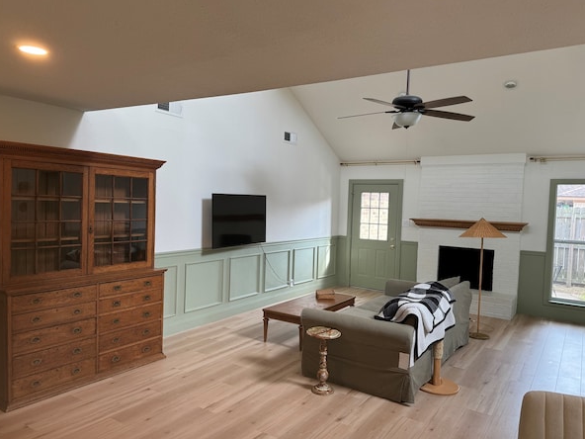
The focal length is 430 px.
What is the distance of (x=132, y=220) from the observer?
420 centimetres

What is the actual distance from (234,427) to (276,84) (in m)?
2.48

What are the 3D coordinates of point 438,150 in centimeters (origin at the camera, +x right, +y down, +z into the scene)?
(242, -114, 723)

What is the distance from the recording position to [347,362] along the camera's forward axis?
3.86 metres

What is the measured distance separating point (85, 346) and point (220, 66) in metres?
2.67

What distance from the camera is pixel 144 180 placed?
13.9ft

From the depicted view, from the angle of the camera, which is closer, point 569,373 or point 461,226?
point 569,373

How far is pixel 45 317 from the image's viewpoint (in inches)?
135

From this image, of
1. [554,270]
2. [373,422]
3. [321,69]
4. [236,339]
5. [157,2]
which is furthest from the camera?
[554,270]

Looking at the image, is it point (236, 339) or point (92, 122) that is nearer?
point (92, 122)

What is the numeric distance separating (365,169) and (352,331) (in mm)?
4960

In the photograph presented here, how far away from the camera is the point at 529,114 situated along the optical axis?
19.3 feet

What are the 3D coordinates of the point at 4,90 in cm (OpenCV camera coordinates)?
(-227, -102, 338)

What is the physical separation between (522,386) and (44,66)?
15.3 ft

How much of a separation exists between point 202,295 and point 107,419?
7.84 ft

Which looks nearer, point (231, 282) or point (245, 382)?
point (245, 382)

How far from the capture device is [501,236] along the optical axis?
5359 millimetres

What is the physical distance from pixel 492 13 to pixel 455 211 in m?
5.78

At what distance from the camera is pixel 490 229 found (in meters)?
5.48

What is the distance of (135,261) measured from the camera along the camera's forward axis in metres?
4.21

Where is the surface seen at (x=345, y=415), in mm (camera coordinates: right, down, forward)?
(412, 1531, 3388)

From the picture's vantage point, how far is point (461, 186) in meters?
7.14

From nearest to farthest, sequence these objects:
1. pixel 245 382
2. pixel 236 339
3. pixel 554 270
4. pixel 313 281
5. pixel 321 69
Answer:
pixel 321 69 < pixel 245 382 < pixel 236 339 < pixel 554 270 < pixel 313 281
